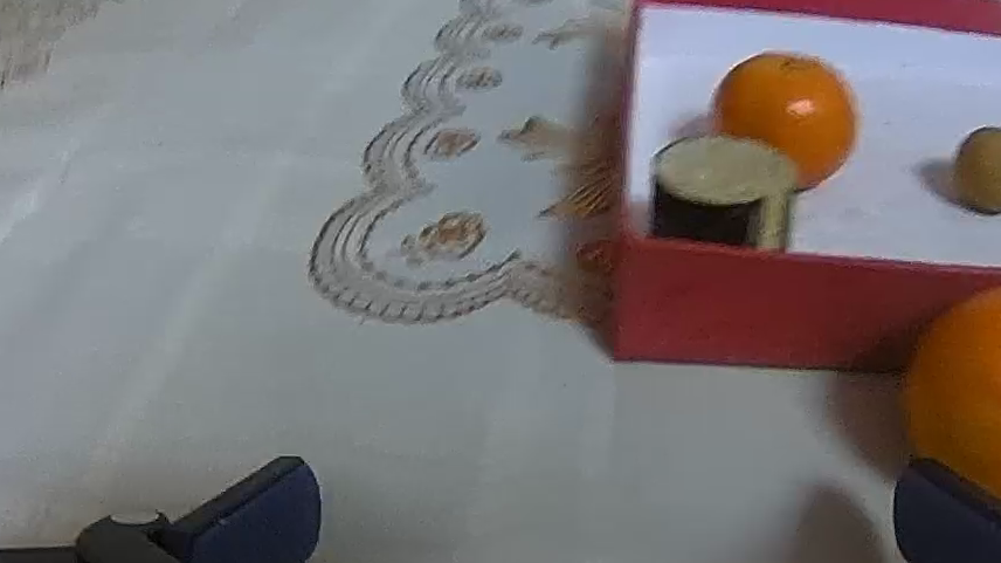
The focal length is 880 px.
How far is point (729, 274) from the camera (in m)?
0.179
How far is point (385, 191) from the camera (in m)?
0.259
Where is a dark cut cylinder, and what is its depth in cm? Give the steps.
Pixel: (720, 190)
Edge pixels: (653, 182), (791, 198)
Span in the image = √((791 − 653)² + (198 − 182)²) = 139 px
Physical span ≈ 3.1 cm
Depth = focal length × physical span ÷ span in the image = 880 × 3.1 ÷ 139 = 19.6 cm
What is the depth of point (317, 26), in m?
0.376
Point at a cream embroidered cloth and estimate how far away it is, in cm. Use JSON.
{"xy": [207, 194], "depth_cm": 25.6}
